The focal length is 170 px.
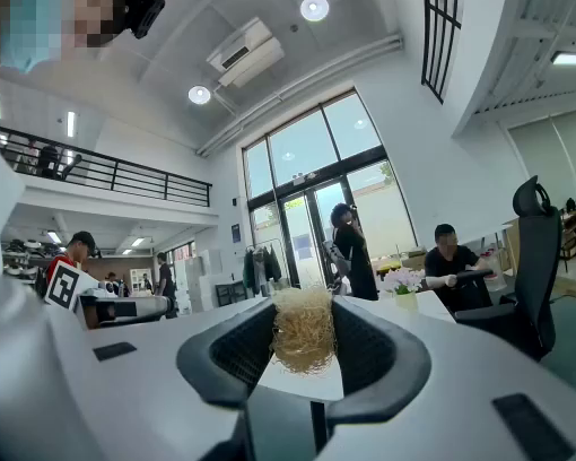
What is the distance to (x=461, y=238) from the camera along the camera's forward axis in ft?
6.018

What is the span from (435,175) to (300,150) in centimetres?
286.3

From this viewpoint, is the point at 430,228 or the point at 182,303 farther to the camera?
the point at 182,303

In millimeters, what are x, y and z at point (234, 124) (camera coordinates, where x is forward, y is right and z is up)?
(3912, -1467, 2731)

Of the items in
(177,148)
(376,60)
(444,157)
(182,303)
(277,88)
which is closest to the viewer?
(444,157)

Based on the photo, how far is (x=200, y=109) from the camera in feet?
13.260

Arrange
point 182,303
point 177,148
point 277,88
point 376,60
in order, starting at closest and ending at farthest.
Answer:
1. point 376,60
2. point 277,88
3. point 177,148
4. point 182,303

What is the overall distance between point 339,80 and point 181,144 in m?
4.552

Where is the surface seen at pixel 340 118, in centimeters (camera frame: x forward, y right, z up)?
(323.4, 115.7, 253.6)

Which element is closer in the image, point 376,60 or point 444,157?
point 444,157

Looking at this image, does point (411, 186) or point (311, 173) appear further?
point (311, 173)

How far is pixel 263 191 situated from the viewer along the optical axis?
4.231 meters

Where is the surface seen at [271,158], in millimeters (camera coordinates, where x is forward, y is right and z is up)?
(4133, -445, 1832)

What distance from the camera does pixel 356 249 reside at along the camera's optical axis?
172.7 cm

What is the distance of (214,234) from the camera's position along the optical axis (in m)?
4.751

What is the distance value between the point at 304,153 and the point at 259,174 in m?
1.364

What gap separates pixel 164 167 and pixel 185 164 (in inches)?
26.76

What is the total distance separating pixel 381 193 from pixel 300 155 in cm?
202.9

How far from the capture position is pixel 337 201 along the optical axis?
3267mm

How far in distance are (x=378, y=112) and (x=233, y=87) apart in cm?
384.5

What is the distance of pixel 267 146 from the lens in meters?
4.196

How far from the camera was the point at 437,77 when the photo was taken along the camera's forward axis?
4.951 ft

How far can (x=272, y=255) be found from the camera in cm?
355.5
